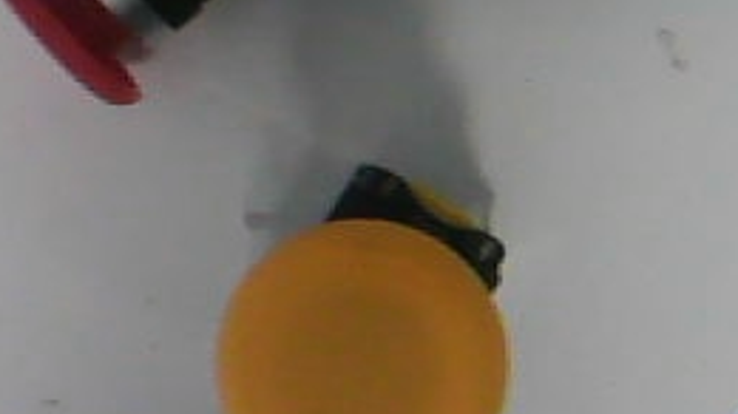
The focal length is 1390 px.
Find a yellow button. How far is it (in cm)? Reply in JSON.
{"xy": [359, 344], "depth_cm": 18.0}
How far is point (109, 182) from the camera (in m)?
0.268
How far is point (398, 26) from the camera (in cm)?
26.3
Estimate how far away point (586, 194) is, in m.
0.262
